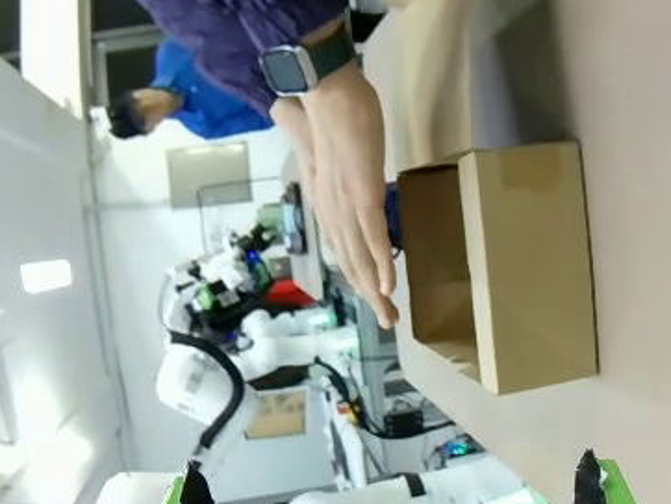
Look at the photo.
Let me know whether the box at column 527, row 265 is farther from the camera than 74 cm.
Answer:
No
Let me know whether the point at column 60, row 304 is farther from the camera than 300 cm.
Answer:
Yes
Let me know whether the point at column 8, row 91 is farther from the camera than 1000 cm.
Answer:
No
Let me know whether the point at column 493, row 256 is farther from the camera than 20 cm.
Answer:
Yes
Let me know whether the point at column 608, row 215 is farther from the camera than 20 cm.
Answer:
Yes
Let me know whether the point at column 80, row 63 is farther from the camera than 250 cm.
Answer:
Yes
